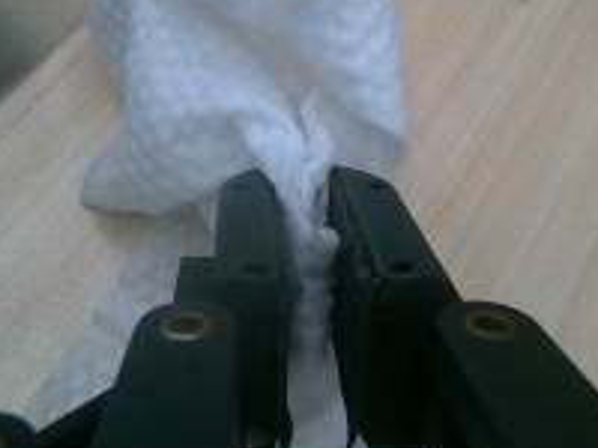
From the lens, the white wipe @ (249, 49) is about 9.6 cm away.
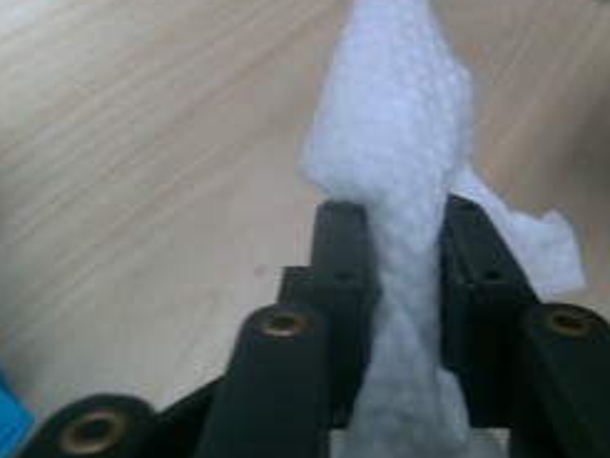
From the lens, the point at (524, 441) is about 7.1 cm away.
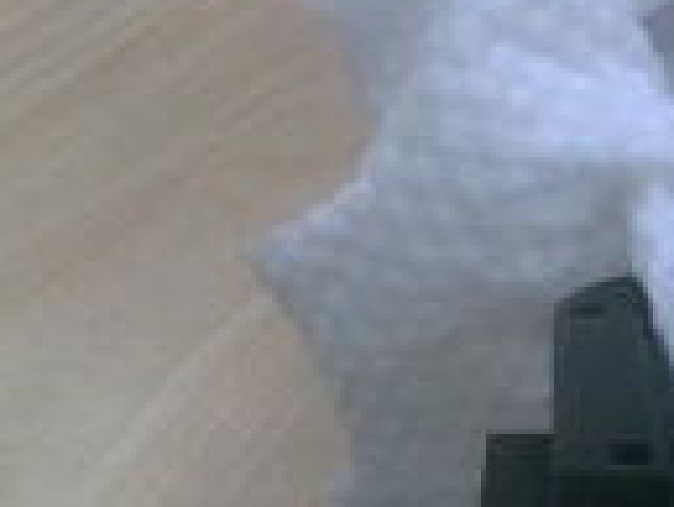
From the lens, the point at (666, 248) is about 8.9 cm away.
